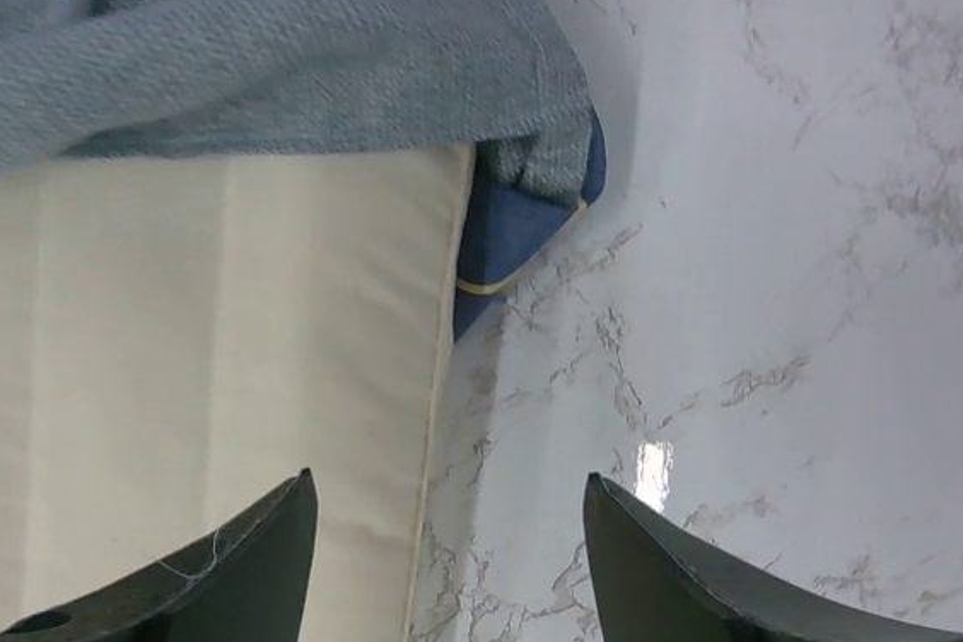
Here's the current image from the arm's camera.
Suppose the planner flips the frame vertically. Which side, right or left, holds the pillowcase at pixel (256, 67)?
Left.

Would shoving the pillowcase at pixel (256, 67) rightward bring it closer to the middle of the picture?
Yes.

